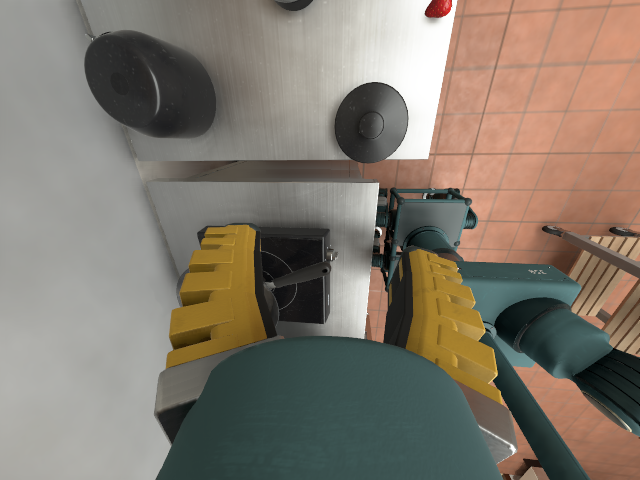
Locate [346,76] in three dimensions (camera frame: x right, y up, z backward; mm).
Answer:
(52, 322, -445)

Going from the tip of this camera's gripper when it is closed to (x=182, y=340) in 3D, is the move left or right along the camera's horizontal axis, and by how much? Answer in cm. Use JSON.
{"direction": "left", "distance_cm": 4.1}

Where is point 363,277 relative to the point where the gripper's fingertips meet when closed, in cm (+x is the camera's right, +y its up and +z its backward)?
(12.1, -9.3, -53.4)

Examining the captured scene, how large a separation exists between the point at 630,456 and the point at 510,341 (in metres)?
3.887

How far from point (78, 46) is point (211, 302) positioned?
0.704 m

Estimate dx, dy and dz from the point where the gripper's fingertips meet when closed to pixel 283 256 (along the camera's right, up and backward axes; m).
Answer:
(-0.097, -0.027, -0.453)

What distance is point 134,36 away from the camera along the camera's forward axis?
0.348 metres

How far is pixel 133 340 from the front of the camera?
1.904 feet

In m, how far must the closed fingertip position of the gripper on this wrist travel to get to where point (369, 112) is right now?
0.421

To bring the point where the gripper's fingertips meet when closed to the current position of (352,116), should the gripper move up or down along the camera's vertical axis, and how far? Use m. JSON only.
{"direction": "up", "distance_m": 0.262}

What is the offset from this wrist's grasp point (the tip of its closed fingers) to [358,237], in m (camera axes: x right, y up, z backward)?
(0.097, 0.021, -0.479)

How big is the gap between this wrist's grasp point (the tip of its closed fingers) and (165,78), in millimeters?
448

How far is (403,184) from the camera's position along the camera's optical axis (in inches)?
54.74

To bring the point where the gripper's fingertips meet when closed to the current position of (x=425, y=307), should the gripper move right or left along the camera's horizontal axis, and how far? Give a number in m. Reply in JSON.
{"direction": "right", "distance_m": 0.033}

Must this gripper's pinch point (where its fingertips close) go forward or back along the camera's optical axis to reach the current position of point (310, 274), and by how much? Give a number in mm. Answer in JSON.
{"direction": "forward", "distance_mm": 371}

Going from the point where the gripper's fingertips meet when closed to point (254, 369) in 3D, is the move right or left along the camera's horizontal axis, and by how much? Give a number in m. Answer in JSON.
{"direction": "left", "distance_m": 0.017}

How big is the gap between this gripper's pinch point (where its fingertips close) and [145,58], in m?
0.456

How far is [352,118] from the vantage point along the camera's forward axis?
17.85 inches

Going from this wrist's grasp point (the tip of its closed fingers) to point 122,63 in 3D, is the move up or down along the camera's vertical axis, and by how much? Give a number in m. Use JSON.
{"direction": "up", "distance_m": 0.284}

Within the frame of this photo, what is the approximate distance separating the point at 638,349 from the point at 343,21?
2083mm
